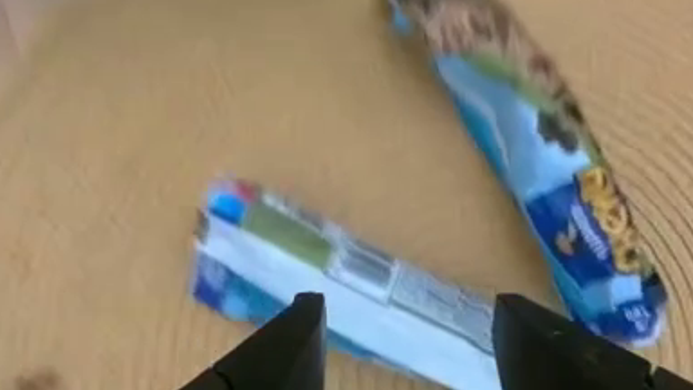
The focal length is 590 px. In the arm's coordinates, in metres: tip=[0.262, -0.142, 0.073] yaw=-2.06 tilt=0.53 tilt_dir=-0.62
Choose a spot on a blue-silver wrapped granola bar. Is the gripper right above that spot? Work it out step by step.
Blue-silver wrapped granola bar: at (370, 302)
Going straight down, the gripper lands at: (378, 316)
Offset right in the image: about -0.002 m
Offset up in the image: about 0.004 m
Image right, in the arm's axes = (cos(yaw), sin(yaw)) = (cos(-2.06), sin(-2.06)) = (-0.470, -0.883)
Image up, in the arm's axes = (-sin(yaw), cos(yaw)) = (0.883, -0.470)
Move = offset right * image right + offset up * image up = -0.002 * (-0.470, -0.883) + 0.004 * (0.883, -0.470) = (0.004, 0.000) m
Target = tip + move = (0.262, -0.142) + (0.004, 0.000) = (0.266, -0.142) m
Length of the move = sqrt(0.004^2 + 0.000^2) = 0.004 m
Lined up (within 0.02 m)? 0.004 < 0.02, so yes
